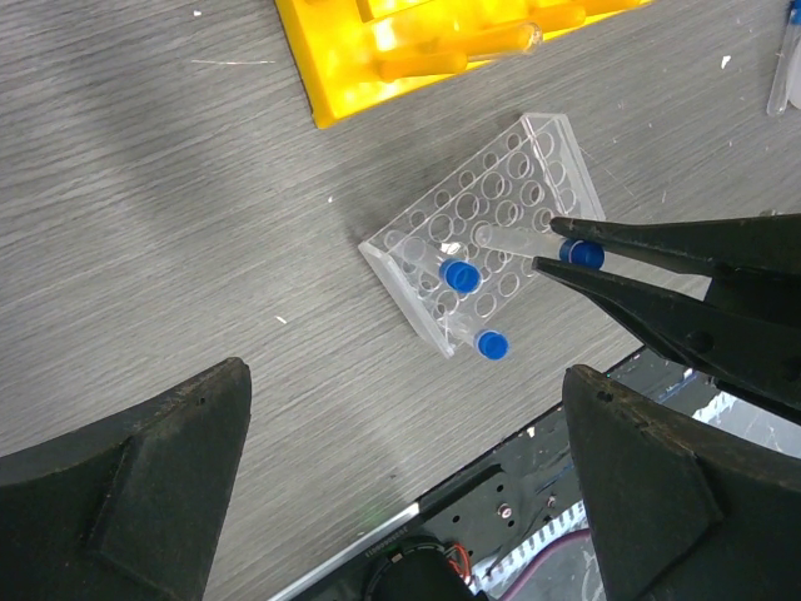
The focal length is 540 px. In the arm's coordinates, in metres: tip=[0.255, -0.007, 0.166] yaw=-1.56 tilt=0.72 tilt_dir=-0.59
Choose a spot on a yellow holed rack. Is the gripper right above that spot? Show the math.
Yellow holed rack: at (376, 46)
Where the gripper would land: (276, 260)
Offset right in the image ≈ 0.051 m
Offset up in the image ≈ 0.103 m
Image right, in the arm's axes = (cos(yaw), sin(yaw)) = (cos(-1.56), sin(-1.56)) = (0.011, -1.000)
Image up, in the arm's axes = (-sin(yaw), cos(yaw)) = (1.000, 0.011)
Move = offset right × image right + offset up × image up = 0.051 × (0.011, -1.000) + 0.103 × (1.000, 0.011) = (0.104, -0.050) m
New position = tip + move = (0.255, -0.007) + (0.104, -0.050) = (0.359, -0.057) m
Distance to move = √(0.104² + (-0.050)²) = 0.115 m
Lined up (within 0.02 m)? 0.115 ≥ 0.02, so no
